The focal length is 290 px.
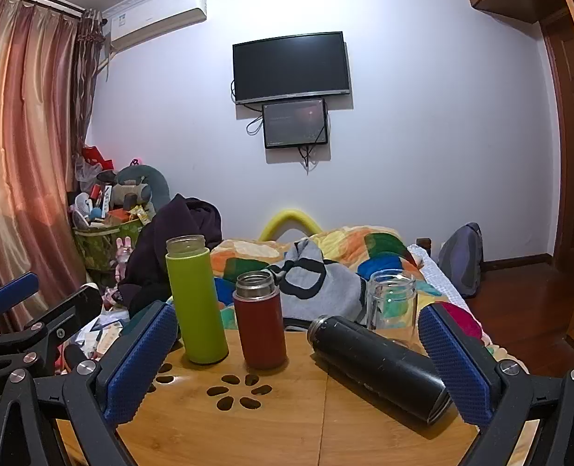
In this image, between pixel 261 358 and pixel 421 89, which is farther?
pixel 421 89

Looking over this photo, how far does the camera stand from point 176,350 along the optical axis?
1.348 ft

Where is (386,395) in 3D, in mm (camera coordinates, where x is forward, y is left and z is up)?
(254, -103, -172)

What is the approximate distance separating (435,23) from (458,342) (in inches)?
88.85

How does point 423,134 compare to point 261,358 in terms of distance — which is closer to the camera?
point 261,358

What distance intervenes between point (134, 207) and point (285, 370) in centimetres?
182.6

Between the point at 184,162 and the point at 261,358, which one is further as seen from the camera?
the point at 184,162

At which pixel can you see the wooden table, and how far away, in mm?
(282, 451), 219 mm

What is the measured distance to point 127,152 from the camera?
1970mm

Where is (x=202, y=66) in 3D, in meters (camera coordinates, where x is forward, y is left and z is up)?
(1.743, 0.609, 1.182)

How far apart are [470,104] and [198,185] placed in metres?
2.021

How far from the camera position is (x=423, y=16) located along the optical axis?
4.689ft

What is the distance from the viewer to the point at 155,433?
23.2 centimetres

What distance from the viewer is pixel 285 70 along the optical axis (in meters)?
1.633

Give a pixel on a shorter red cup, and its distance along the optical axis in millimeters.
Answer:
[261, 320], 343 millimeters

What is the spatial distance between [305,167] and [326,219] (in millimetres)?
371

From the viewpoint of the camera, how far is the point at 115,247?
64.65 inches

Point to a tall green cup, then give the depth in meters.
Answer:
(195, 300), 0.360 meters

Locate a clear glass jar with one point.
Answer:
[392, 305]

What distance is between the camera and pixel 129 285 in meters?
1.051

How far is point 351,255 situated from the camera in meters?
1.007

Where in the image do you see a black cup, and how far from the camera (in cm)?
[378,368], 26.8 cm
